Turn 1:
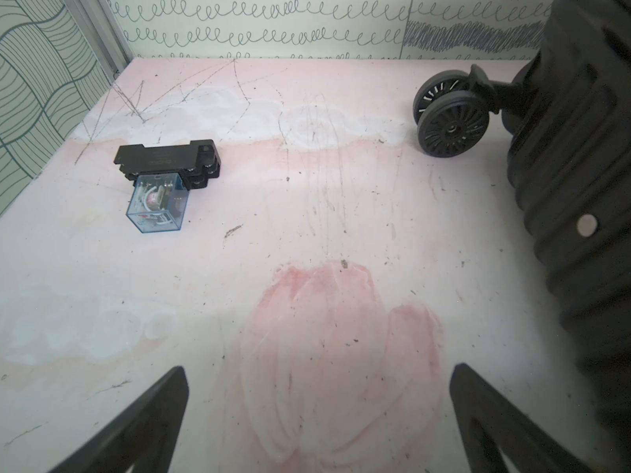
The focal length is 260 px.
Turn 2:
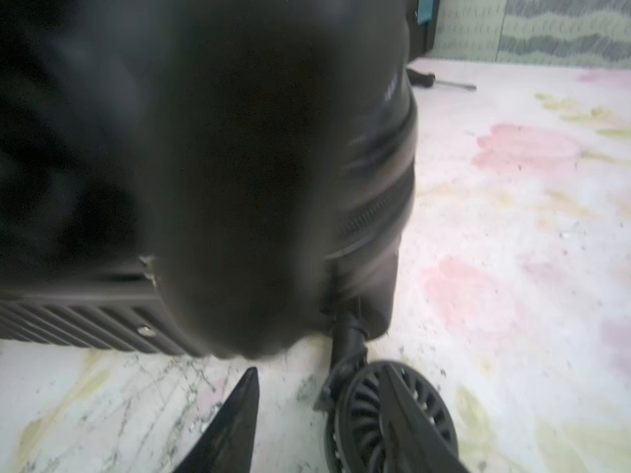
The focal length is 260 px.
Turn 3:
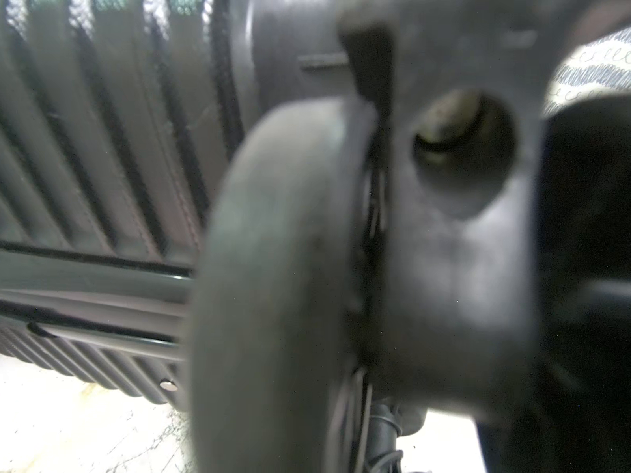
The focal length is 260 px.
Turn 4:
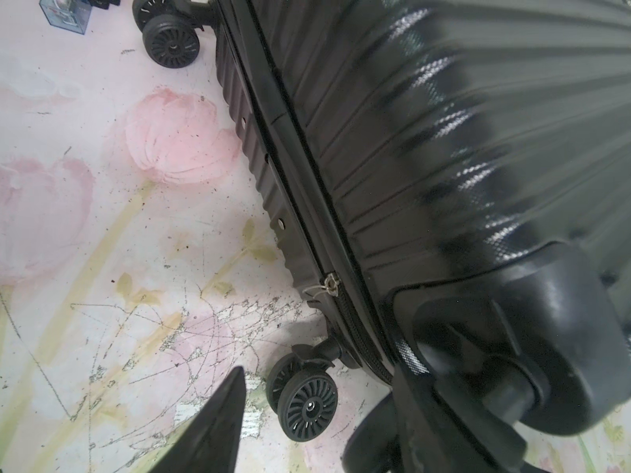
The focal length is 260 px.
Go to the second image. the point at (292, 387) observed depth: 0.172 metres
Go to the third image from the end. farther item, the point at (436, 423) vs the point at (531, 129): the point at (531, 129)
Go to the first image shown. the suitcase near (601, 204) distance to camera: 0.116 metres
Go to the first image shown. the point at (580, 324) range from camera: 0.129 metres
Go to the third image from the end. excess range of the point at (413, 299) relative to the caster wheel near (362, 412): 0.079 metres
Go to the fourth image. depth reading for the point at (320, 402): 0.220 metres
